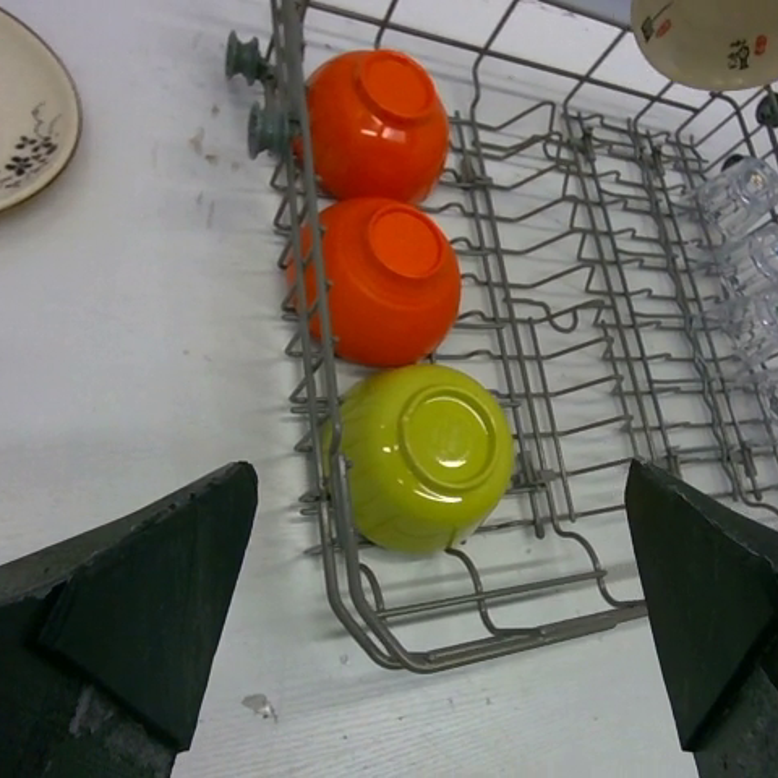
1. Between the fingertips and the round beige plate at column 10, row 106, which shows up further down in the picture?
The fingertips.
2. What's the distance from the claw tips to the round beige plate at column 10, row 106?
35.8 centimetres.
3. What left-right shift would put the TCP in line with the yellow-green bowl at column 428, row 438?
Left: 1.2 centimetres.
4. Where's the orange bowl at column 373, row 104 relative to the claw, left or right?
Left.
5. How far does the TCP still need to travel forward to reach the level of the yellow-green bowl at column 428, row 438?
12.6 centimetres.
